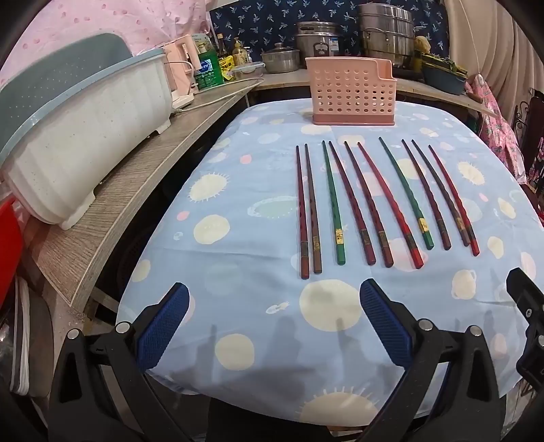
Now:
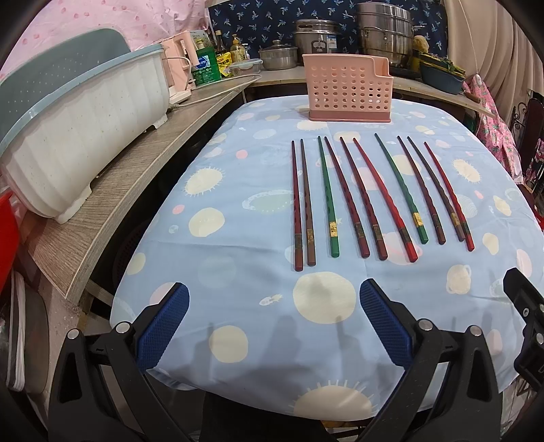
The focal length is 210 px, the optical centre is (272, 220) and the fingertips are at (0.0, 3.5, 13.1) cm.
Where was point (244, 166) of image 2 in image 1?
[249, 171]
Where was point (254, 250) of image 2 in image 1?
[260, 257]
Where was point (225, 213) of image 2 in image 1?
[230, 220]
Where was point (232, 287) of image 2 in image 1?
[237, 293]
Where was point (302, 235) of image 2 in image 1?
[308, 242]
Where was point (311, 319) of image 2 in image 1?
[317, 326]
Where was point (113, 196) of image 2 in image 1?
[117, 202]
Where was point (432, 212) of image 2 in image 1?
[437, 217]
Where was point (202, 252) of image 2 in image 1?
[207, 259]
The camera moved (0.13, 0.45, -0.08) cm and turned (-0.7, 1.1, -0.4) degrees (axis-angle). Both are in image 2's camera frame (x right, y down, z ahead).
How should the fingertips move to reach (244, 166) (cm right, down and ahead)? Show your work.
In image 1: (249, 171)
Lens distortion: small
Without the rotation = (249, 171) rotated by (0.7, -1.1, 0.4) degrees = (245, 168)
Shift in y = 168 - 166 = 2 px, too small to triangulate
Depth by eye ≈ 31.4 cm
Right of the camera ≈ -4.3 cm
Down from the camera ≈ -8.3 cm
From the fingertips = (right, down, depth) - fingertips = (-4.3, -8.3, 31.4) - (0.0, 3.5, 13.1) = (-4.3, -11.8, 18.3) cm
Between the fingers? no
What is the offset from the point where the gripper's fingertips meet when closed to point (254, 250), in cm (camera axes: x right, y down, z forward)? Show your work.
In image 1: (260, 257)
Lens distortion: small
Without the rotation = (260, 257) rotated by (0.7, -1.1, 0.4) degrees = (256, 254)
Shift in y = 254 - 250 = 4 px, too small to triangulate
Depth by eye ≈ 21.1 cm
Right of the camera = (x - centre x) * depth / focal length = (254 - 272) * 21.1 / 210 = -1.8 cm
Down from the camera = (y - centre y) * depth / focal length = (250 - 220) * 21.1 / 210 = 3.0 cm
From the fingertips = (right, down, depth) - fingertips = (-1.8, 3.0, 21.1) - (0.0, 3.5, 13.1) = (-1.8, -0.5, 8.0) cm
Between the fingers? no
